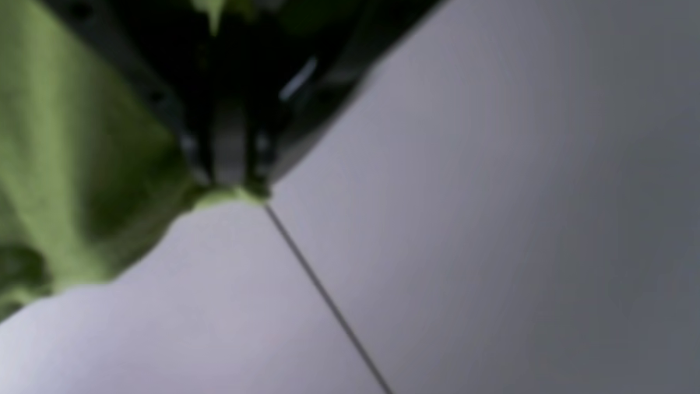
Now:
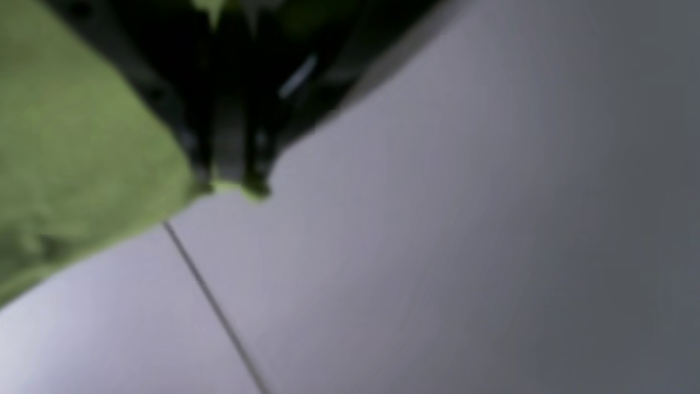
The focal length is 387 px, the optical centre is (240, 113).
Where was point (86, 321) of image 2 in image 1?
[141, 318]
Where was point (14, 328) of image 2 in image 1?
[46, 334]
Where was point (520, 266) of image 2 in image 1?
[686, 202]
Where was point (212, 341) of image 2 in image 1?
[305, 332]
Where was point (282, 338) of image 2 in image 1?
[396, 323]
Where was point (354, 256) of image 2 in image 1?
[490, 214]
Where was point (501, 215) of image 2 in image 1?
[670, 141]
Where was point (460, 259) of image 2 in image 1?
[625, 203]
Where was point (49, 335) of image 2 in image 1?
[93, 340]
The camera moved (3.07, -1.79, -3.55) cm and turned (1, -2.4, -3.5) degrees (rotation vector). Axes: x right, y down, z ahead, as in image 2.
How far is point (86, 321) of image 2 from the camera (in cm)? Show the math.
Same point in image 1: (141, 318)
Lens distortion: too large to triangulate
Depth by eye ≈ 16.1 cm
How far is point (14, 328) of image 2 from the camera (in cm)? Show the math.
Same point in image 1: (46, 334)
Lens distortion: too large to triangulate
Depth by eye ≈ 16.5 cm
